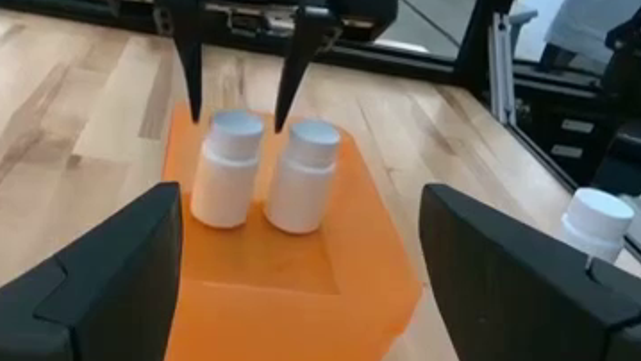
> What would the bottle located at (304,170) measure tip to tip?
0.079 metres.
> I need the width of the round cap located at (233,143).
0.033 metres.
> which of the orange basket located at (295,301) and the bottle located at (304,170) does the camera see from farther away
The bottle.
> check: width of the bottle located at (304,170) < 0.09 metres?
Yep.
